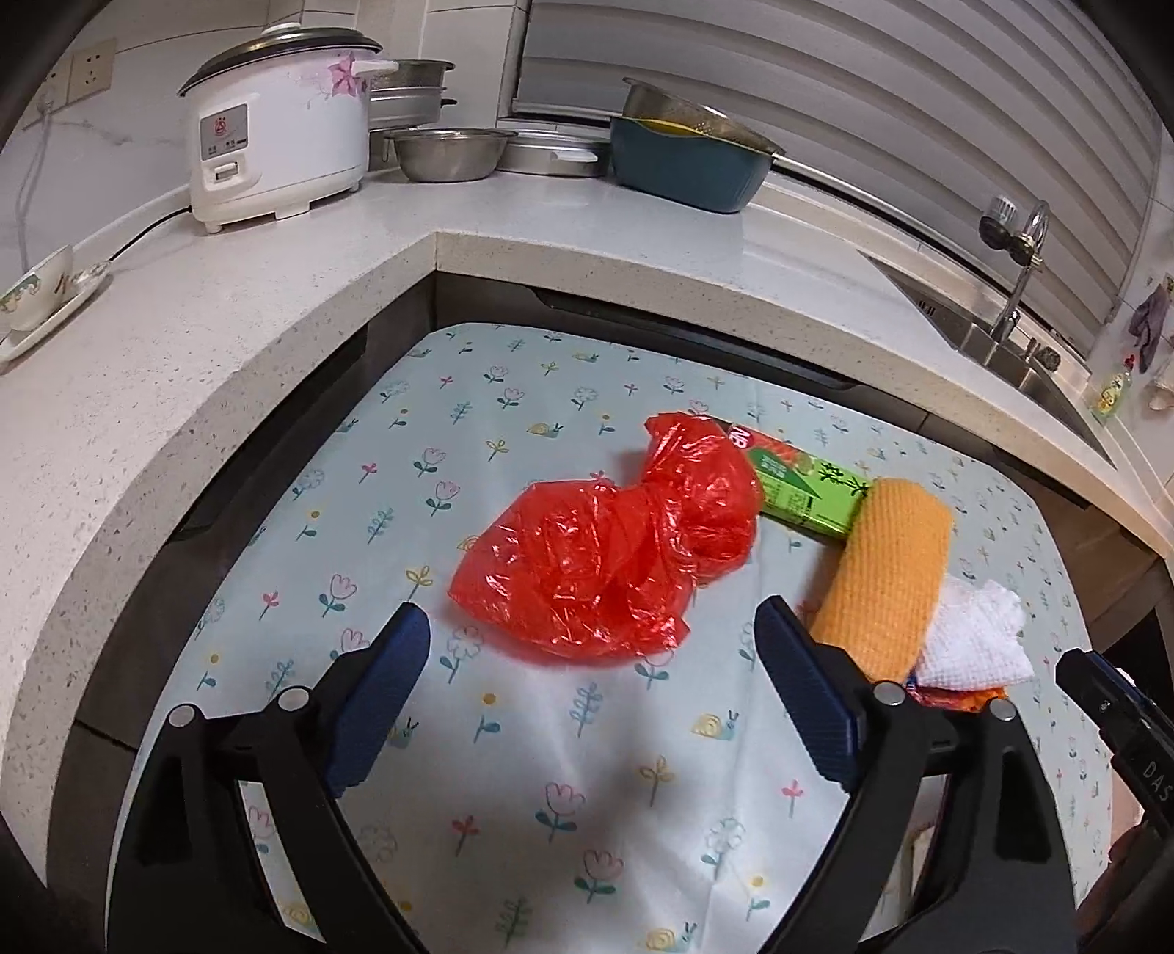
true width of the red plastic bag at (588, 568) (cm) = 8
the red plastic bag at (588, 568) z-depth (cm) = 16
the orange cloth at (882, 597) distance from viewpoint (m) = 0.18
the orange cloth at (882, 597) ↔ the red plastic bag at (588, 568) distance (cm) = 14
